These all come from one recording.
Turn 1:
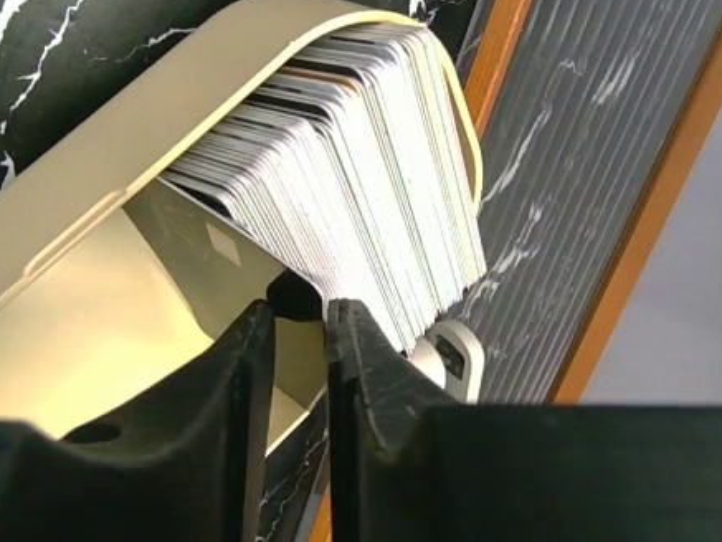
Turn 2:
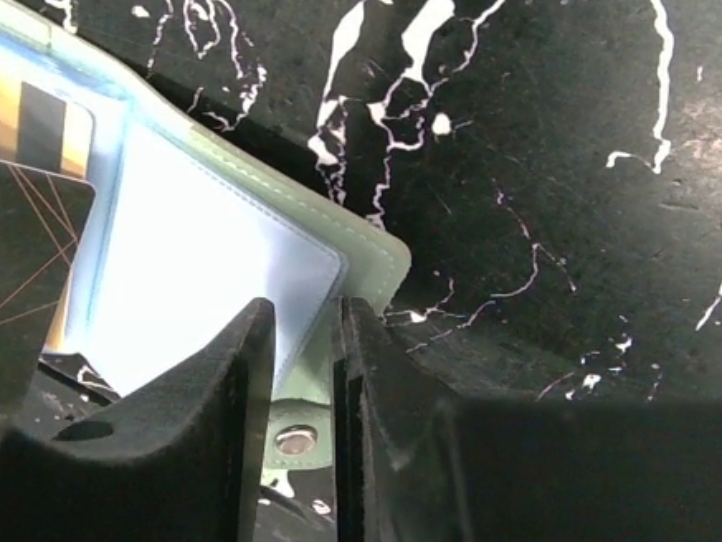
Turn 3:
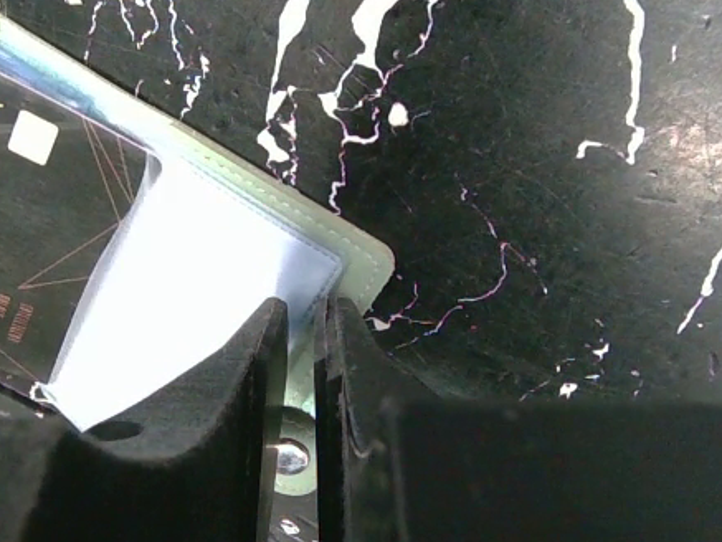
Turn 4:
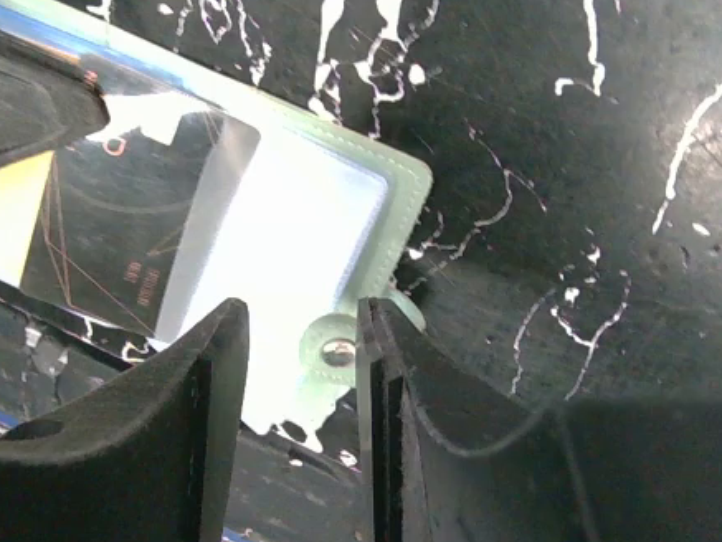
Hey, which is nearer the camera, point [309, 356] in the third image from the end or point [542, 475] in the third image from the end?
point [542, 475] in the third image from the end
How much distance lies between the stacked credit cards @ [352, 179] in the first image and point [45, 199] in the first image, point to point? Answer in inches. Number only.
2.6
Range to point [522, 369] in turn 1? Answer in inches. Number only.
14.6
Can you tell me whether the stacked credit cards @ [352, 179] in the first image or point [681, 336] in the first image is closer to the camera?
stacked credit cards @ [352, 179] in the first image
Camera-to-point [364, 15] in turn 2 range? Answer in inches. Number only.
5.0
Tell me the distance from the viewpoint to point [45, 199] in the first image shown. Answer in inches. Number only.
5.1
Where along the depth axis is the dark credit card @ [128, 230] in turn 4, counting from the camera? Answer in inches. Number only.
8.0
